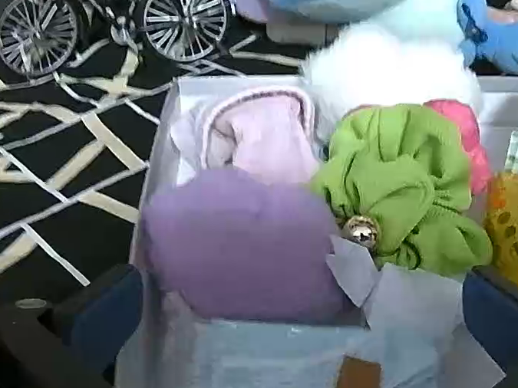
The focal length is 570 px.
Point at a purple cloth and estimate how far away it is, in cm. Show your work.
Pixel: (243, 247)
Edge pixels: (145, 239), (331, 247)
Size in the image = √((331 − 145)² + (247 − 239)²) = 186 px
True size ≈ 6.7 cm
Depth = focal length × true size ÷ size in the image = 570 × 6.7 ÷ 186 = 20.5 cm
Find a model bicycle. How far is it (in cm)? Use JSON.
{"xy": [176, 11], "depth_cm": 40.9}
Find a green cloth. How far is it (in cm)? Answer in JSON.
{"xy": [397, 167], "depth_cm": 22.0}
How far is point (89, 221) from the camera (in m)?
0.252
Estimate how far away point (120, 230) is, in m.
0.250
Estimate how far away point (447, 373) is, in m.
0.179
